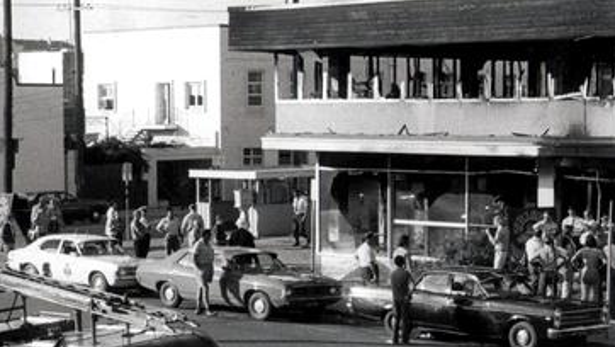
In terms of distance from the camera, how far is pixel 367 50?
91.8 ft

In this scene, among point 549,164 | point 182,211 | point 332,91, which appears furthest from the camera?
point 182,211

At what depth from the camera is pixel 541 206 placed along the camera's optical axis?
24329 mm

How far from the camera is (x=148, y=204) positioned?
5026 cm

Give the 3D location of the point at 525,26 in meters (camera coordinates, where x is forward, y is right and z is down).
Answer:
(24.28, 4.41, -2.97)

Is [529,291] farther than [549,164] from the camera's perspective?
No

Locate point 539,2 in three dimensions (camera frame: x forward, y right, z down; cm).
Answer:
(2407, 465, -342)

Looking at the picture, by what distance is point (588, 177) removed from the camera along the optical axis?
78.5 feet

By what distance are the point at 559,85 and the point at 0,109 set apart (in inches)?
1102

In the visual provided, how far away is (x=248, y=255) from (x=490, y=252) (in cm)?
514

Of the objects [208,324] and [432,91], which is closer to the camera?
[208,324]

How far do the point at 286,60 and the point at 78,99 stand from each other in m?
10.5

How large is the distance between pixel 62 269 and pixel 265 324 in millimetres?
5890

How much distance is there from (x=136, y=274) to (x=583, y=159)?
9.08 metres

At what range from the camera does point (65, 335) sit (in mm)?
12113

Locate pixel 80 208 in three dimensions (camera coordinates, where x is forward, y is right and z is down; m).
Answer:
(42.89, -7.93, 1.22)

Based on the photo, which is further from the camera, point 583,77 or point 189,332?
point 583,77

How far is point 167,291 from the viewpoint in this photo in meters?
22.8

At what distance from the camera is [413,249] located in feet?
87.0

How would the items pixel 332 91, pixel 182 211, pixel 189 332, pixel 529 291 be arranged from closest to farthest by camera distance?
pixel 189 332
pixel 529 291
pixel 332 91
pixel 182 211

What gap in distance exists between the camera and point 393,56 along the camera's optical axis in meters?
28.8

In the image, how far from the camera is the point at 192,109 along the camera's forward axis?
5136 centimetres

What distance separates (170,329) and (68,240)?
1363 cm
